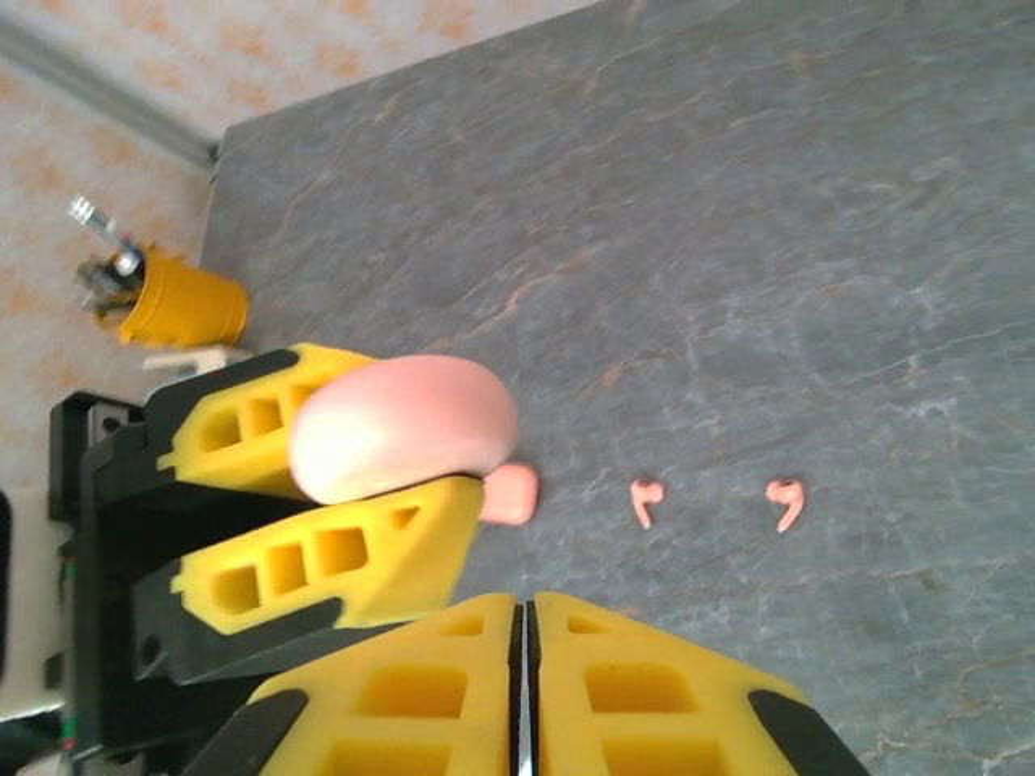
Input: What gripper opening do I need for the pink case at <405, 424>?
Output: 27 mm.
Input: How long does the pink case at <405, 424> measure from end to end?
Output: 47 mm.
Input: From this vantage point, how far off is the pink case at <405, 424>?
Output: 123 mm.
